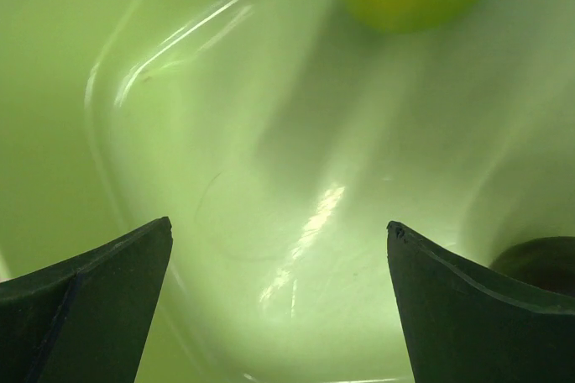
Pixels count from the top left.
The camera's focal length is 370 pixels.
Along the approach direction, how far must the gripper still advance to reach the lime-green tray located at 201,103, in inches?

3.3 in

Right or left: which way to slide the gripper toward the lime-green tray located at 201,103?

Left

